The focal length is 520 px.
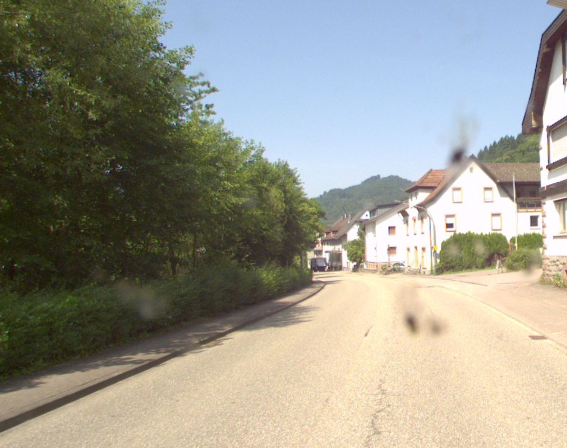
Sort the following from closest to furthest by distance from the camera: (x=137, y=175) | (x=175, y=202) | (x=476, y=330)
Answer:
1. (x=476, y=330)
2. (x=137, y=175)
3. (x=175, y=202)

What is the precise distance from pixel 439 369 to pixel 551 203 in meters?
15.0

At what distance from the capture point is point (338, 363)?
25.5ft

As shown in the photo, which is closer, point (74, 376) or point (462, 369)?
point (462, 369)

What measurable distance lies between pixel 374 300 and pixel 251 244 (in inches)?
543

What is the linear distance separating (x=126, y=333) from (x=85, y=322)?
170 centimetres

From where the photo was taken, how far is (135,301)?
1224 centimetres

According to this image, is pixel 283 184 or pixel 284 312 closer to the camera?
pixel 284 312

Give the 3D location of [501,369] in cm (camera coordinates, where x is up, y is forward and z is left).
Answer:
(-197, 660, -295)

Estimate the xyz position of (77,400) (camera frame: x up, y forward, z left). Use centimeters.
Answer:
(-229, 770, 256)

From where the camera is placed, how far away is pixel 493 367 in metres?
6.80

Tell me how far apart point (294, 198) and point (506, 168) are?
26.8m

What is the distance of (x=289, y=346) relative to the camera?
33.5ft

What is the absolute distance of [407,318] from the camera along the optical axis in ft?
43.9

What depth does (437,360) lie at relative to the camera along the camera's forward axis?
294 inches

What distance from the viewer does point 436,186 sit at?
5415 cm

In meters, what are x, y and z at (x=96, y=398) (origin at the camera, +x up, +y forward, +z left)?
(-2.28, 7.68, 2.32)

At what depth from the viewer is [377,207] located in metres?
77.9

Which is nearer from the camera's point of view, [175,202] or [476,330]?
[476,330]

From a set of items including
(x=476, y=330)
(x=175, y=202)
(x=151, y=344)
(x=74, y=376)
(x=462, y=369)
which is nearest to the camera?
(x=462, y=369)

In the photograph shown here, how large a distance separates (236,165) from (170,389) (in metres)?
22.7

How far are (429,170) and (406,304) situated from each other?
41.7 meters

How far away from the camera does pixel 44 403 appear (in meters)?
7.22
